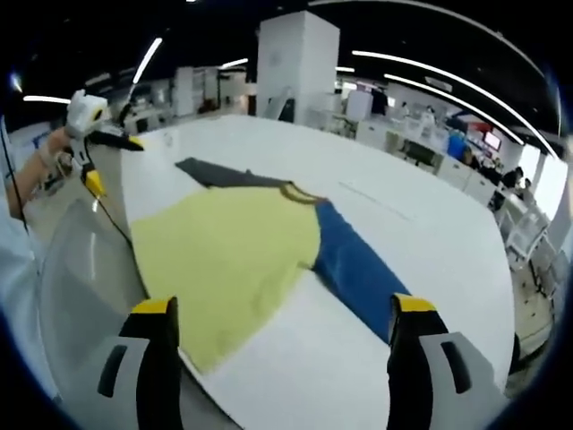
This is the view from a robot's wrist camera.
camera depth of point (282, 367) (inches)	7.1
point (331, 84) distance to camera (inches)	108.2
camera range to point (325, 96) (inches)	90.6
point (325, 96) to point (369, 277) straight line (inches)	108.4
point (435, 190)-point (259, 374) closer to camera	point (259, 374)
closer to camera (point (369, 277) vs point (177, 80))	point (369, 277)
